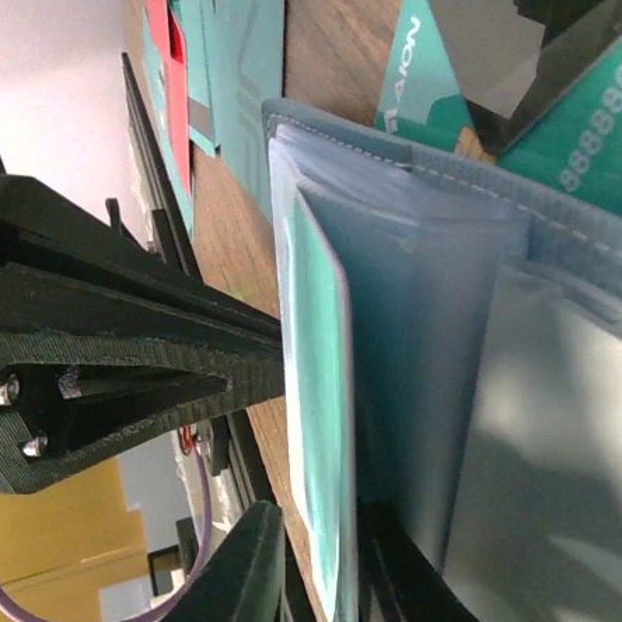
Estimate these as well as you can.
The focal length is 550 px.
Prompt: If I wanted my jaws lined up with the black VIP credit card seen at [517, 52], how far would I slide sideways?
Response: 2.2 centimeters right.

